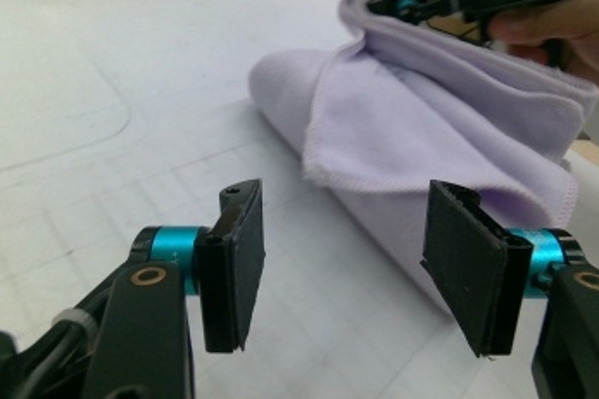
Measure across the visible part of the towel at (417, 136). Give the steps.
Physical size ~ 11.4 cm
Opposite edges: (349, 208), (497, 54)
Size in pixels = sqrt((497 - 349)**2 + (208 - 54)**2) = 214 px
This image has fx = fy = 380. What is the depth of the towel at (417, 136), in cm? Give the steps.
Distance from the camera = focal length * physical size / size in pixels = 380 * 11.4 / 214 = 20.2 cm
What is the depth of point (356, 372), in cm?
15.1
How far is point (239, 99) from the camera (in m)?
0.256
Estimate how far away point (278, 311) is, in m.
0.160
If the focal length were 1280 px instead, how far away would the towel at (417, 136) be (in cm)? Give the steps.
Distance from the camera = focal length * physical size / size in pixels = 1280 * 11.4 / 214 = 68.2 cm
